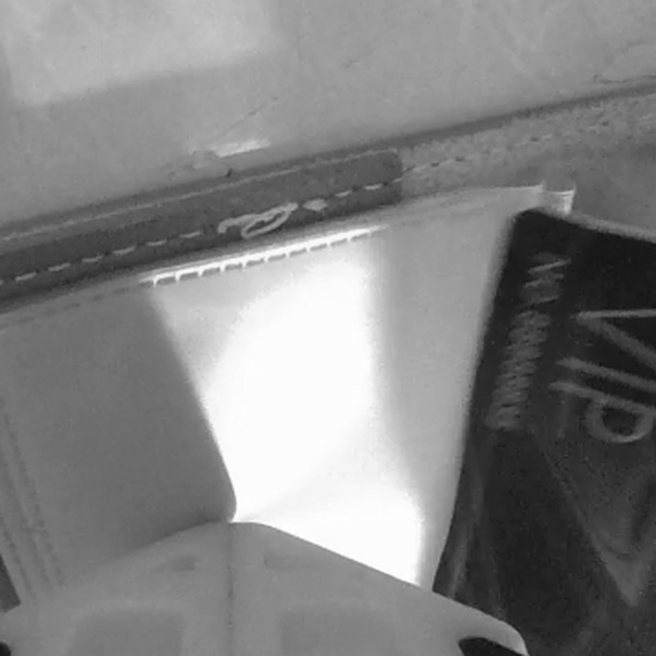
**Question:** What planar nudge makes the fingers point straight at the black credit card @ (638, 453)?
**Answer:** right 0.040 metres and up 0.027 metres

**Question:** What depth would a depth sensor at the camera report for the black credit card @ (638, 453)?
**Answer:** approx. 0.071 metres

